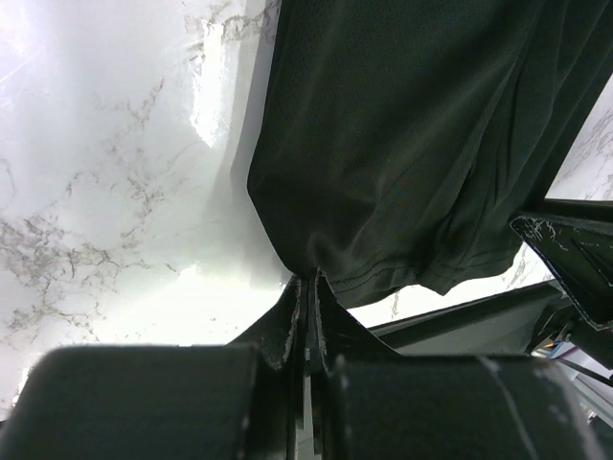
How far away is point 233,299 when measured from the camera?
0.168 meters

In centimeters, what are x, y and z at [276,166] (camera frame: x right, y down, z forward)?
(-1.3, -2.4, 13.8)

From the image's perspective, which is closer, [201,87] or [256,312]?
[201,87]

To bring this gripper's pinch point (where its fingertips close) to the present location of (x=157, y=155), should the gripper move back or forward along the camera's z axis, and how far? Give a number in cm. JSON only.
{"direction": "back", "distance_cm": 3.1}

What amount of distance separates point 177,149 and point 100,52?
0.110 feet

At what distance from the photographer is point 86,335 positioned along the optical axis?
5.50 inches

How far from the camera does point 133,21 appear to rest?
0.097 metres

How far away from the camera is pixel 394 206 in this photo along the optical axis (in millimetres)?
175

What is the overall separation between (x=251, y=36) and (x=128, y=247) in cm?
8.1

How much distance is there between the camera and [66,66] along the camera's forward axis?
3.73 inches

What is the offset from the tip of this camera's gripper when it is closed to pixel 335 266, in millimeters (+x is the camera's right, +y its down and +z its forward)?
(12, -2, 22)

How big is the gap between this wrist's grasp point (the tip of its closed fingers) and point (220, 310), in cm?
4.6

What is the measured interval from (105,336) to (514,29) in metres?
0.197

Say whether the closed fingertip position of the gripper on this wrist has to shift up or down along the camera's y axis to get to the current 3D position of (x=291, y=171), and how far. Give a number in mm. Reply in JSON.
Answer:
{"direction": "up", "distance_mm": 41}

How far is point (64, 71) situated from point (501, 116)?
0.552 feet

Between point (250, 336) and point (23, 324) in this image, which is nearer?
point (250, 336)

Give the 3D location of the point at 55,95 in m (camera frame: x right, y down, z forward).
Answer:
(-0.067, -0.035, 0.097)

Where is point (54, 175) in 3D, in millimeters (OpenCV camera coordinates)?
(-74, -16, 107)

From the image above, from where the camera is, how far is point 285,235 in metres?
0.153

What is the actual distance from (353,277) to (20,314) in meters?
0.135

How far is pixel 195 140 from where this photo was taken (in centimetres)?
12.2

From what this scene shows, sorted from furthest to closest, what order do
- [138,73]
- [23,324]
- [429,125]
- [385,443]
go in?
[429,125] → [23,324] → [138,73] → [385,443]

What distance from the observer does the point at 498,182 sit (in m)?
0.182

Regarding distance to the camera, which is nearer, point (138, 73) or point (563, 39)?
point (138, 73)

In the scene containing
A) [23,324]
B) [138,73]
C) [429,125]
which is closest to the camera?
[138,73]

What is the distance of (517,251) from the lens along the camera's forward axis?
27.4cm

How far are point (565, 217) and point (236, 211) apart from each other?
0.650ft
